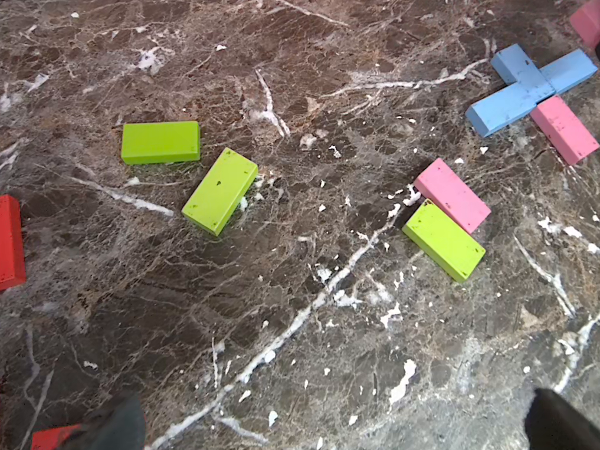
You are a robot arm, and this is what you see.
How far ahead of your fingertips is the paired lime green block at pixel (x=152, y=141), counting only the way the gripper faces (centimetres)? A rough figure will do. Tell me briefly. Approx. 24 cm.
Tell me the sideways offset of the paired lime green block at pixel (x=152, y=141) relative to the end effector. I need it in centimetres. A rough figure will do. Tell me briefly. That's 14 cm left.
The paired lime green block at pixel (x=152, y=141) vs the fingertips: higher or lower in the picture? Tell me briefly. The paired lime green block at pixel (x=152, y=141) is higher in the picture.
